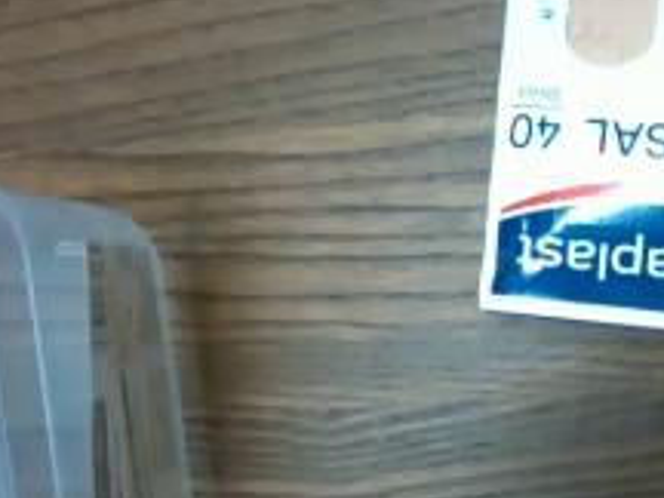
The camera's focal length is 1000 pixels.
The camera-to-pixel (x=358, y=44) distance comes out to 26.1 centimetres.
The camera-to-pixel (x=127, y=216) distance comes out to 27.8 centimetres.
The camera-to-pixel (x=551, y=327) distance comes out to 24.5 centimetres.
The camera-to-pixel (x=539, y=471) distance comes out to 24.5 centimetres.
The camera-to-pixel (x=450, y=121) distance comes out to 25.3 centimetres.
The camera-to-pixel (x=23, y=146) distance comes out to 28.8 centimetres.
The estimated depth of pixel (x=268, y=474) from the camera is 26.7 centimetres.
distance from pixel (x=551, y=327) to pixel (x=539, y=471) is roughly 3.7 centimetres
